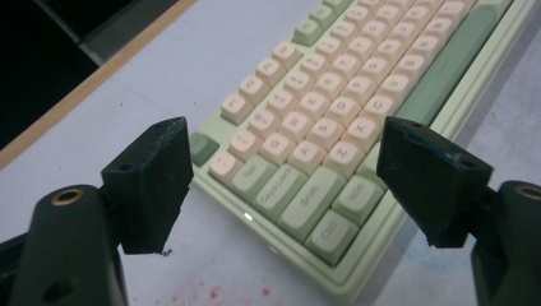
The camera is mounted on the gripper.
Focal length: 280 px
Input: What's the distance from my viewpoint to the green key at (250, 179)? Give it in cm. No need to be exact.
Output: approximately 16cm
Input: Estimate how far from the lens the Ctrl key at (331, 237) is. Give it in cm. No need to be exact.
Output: approximately 13cm
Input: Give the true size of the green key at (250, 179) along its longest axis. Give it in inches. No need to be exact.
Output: approximately 1in
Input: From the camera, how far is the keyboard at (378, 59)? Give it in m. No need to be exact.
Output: approximately 0.18m
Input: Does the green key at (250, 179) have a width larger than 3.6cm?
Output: nope
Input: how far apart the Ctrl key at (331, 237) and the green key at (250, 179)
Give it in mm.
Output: approximately 56mm
